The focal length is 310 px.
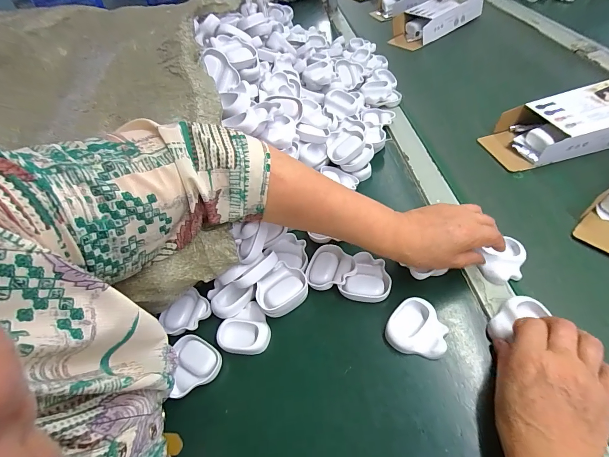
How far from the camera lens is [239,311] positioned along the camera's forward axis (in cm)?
39.0

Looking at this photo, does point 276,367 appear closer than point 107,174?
No

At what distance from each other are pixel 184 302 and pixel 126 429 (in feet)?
0.58

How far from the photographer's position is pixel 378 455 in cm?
28.7

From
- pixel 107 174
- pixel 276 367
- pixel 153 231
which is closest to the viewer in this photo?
pixel 107 174

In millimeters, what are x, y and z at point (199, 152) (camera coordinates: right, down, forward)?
(-99, -72, 292)

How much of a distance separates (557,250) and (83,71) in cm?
69.2

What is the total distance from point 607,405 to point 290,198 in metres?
0.31

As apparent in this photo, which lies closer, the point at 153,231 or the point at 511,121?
the point at 153,231

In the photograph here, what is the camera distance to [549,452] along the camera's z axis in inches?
8.91

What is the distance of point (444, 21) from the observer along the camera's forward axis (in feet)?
2.46

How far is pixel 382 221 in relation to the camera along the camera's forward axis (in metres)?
0.33

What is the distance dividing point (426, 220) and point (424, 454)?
0.22 m

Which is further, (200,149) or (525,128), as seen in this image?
(525,128)

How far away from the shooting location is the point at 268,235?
40.6 cm

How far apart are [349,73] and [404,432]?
0.62 m

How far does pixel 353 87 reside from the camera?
63.8 centimetres

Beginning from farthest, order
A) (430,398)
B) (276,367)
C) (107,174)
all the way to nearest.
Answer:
1. (276,367)
2. (430,398)
3. (107,174)

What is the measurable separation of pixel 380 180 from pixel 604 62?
0.52 meters

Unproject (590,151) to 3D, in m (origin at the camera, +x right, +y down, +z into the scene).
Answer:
(0.422, -0.113, 0.458)

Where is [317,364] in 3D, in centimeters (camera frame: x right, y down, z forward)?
(1.5, 15.1, 34.5)

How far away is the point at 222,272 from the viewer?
0.37m

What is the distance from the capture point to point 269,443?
304 millimetres
